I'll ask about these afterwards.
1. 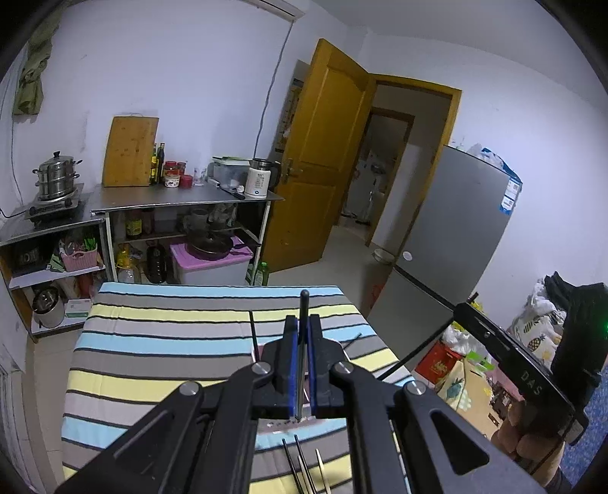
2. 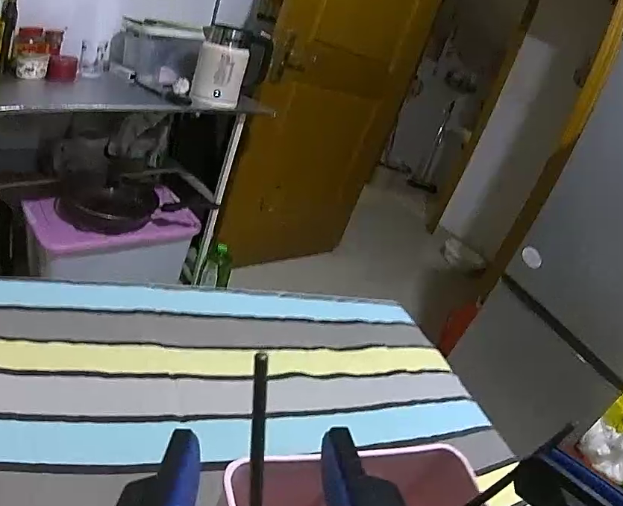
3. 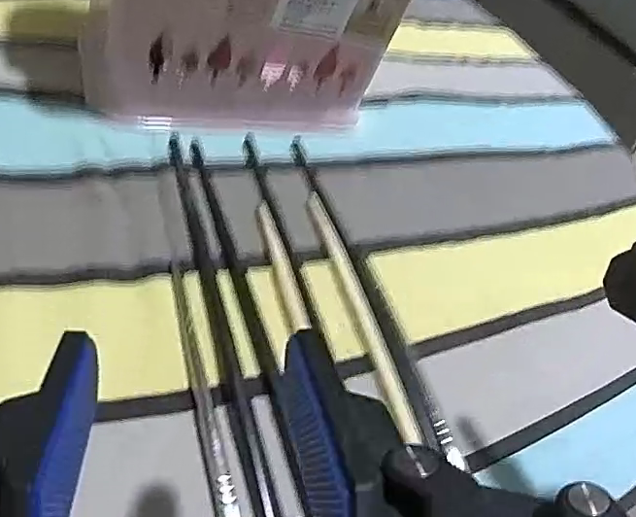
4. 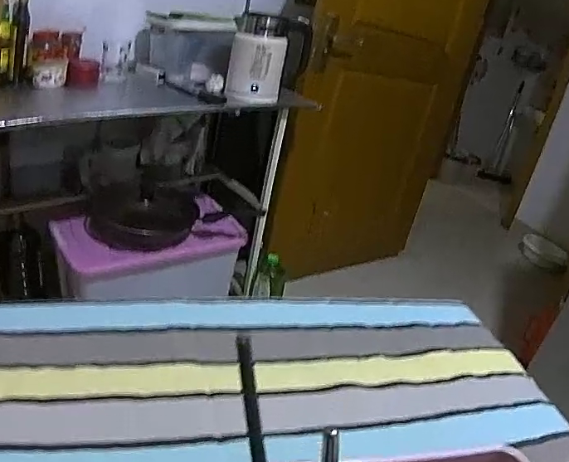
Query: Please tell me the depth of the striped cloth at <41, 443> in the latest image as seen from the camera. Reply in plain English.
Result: The z-distance from the camera to the striped cloth at <41, 443> in the latest image is 325 mm.
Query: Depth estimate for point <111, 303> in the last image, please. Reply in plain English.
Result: The estimated depth of point <111, 303> in the last image from the camera is 516 mm.
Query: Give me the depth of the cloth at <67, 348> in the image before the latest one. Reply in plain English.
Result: The z-distance from the camera to the cloth at <67, 348> in the image before the latest one is 107 mm.
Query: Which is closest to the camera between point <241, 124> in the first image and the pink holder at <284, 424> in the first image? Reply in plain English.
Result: Of point <241, 124> in the first image and the pink holder at <284, 424> in the first image, the shallower in depth is the pink holder at <284, 424> in the first image.
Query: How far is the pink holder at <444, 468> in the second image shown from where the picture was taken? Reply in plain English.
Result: The pink holder at <444, 468> in the second image shown lies at roughly 245 mm from the camera.
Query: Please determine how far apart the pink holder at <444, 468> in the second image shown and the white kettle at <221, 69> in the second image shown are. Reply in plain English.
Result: The direct distance between the pink holder at <444, 468> in the second image shown and the white kettle at <221, 69> in the second image shown works out to 1196 mm.
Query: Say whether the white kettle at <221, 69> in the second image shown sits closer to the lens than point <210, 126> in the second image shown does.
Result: yep
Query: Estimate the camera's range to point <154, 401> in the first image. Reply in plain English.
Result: The estimated depth of point <154, 401> in the first image from the camera is 288 mm.
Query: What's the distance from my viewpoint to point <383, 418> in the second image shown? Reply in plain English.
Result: The estimated depth of point <383, 418> in the second image shown from the camera is 437 mm.
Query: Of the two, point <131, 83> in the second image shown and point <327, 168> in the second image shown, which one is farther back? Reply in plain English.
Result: Comparing point <131, 83> in the second image shown with point <327, 168> in the second image shown, the object at greater depth is point <327, 168> in the second image shown.
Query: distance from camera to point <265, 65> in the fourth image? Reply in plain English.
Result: The distance from the camera to point <265, 65> in the fourth image is 1274 mm.
